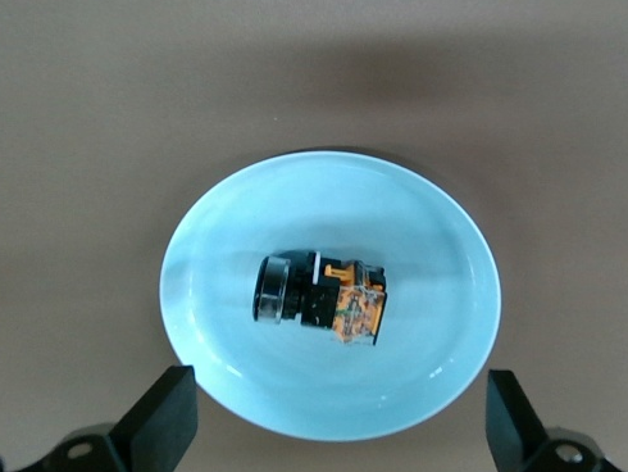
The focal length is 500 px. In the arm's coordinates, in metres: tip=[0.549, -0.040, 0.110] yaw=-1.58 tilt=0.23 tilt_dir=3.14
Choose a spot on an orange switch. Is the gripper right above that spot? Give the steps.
Orange switch: pixel (321, 298)
Going straight down, the gripper lands at: (356, 235)
Offset right in the image ≈ -0.018 m
Offset up in the image ≈ -0.022 m
Image right, in the arm's axes = (cos(yaw), sin(yaw)) = (cos(-1.58), sin(-1.58)) = (-0.009, -1.000)
Image up, in the arm's axes = (-sin(yaw), cos(yaw)) = (1.000, -0.009)
Move = offset right * image right + offset up * image up = -0.018 * (-0.009, -1.000) + (-0.022) * (1.000, -0.009) = (-0.022, 0.018) m
Goal = tip + move = (0.549, -0.040) + (-0.022, 0.018) = (0.527, -0.022) m
Length of the move = sqrt((-0.022)^2 + 0.018^2) = 0.028 m
Lined up (within 0.02 m)? 0.028 >= 0.02, so no
